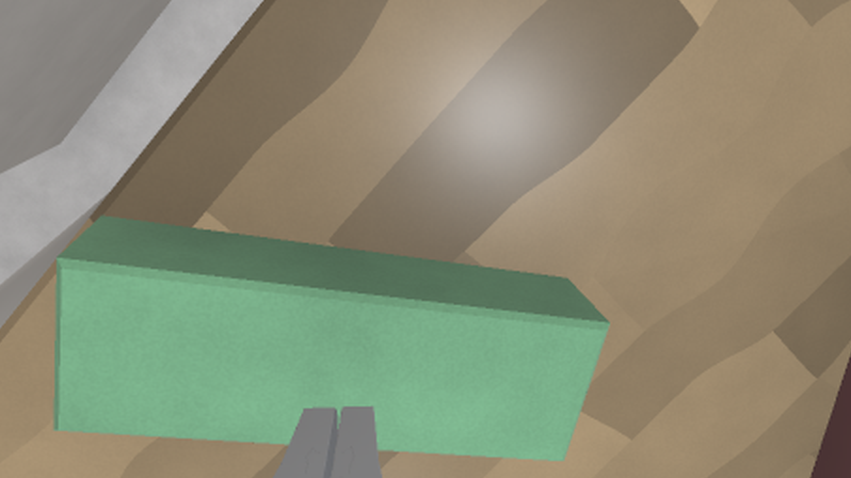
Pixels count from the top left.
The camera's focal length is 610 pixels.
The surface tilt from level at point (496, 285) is 90 deg.
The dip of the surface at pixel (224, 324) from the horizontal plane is 0 deg.
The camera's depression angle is 68 deg.
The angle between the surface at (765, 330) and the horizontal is 0 deg.
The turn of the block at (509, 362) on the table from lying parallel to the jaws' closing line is 12 deg.
